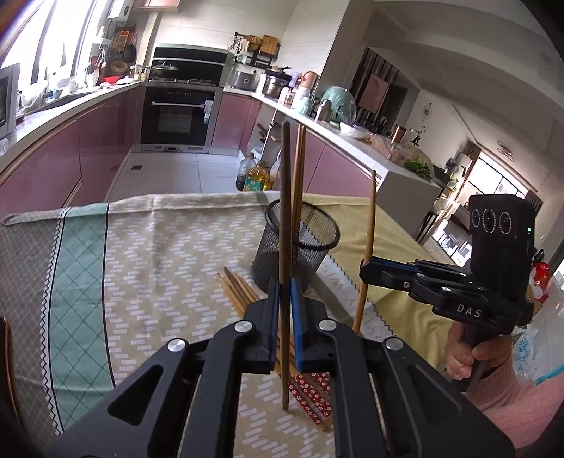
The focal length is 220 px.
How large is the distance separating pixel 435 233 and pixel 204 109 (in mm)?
4652

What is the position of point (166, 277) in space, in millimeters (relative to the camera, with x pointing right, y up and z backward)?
(-144, -60, -236)

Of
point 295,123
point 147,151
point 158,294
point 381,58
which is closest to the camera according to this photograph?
point 158,294

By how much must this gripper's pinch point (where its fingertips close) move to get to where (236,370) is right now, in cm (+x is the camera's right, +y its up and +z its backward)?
(-1.6, -1.4, 6.9)

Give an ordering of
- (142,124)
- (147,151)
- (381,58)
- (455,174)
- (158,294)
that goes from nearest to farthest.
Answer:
(158,294), (142,124), (147,151), (381,58), (455,174)

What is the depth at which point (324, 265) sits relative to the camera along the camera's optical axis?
34.6cm

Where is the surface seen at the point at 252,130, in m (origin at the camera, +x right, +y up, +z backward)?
(-0.319, 1.023, -2.107)

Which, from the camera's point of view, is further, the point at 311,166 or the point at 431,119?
the point at 431,119

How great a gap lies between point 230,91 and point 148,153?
1098mm

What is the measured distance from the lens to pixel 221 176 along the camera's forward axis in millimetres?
1998

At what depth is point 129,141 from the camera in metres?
1.689

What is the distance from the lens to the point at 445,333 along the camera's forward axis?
0.927ft

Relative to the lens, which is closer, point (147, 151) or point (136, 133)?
point (136, 133)

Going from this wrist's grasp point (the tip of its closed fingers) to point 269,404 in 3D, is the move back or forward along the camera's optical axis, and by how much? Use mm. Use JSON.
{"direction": "forward", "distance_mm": 29}

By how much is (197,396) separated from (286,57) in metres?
2.860

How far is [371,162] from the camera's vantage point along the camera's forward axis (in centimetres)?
80.8

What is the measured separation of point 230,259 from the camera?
0.294 meters

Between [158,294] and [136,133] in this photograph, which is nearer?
[158,294]

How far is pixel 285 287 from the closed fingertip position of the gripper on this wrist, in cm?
1.2

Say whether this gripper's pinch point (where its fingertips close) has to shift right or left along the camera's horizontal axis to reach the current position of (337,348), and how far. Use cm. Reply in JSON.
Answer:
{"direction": "right", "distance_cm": 1.9}

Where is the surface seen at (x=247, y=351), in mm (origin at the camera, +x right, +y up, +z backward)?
(-13, -46, -71)

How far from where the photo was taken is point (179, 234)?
11.69 inches

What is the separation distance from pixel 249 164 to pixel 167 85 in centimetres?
124.5

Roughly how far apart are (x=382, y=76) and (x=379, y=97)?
43.8 cm

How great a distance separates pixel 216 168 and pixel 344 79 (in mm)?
1543

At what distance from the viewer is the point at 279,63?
2145 mm

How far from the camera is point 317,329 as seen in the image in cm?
7.8
